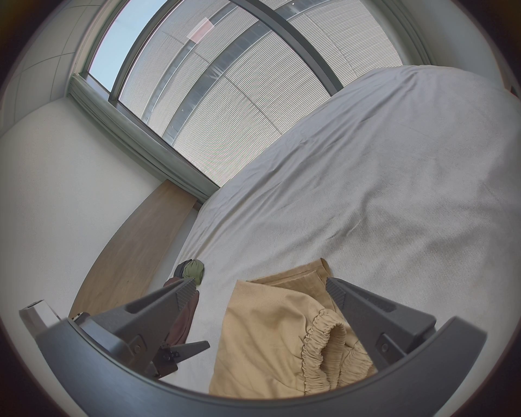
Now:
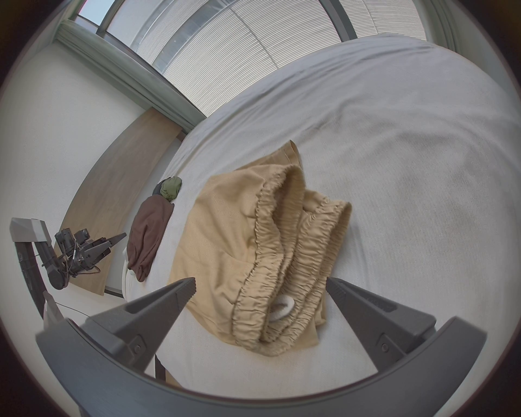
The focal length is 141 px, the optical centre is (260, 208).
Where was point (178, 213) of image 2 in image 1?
[205, 306]
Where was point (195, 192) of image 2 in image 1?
[222, 288]
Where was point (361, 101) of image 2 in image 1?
[381, 192]
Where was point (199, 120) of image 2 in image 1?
[213, 190]
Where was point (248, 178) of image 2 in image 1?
[286, 311]
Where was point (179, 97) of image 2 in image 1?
[192, 171]
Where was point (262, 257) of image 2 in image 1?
[311, 388]
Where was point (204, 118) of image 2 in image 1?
[217, 189]
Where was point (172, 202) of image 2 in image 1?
[197, 289]
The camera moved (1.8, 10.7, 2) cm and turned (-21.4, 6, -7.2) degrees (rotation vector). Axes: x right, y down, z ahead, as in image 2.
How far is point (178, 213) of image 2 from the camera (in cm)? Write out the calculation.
In image 1: (205, 306)
Lens distortion: too large to triangulate
Depth ≈ 38.8 cm
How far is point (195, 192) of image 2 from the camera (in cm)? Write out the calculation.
In image 1: (222, 288)
Lens distortion: too large to triangulate
Depth ≈ 37.1 cm
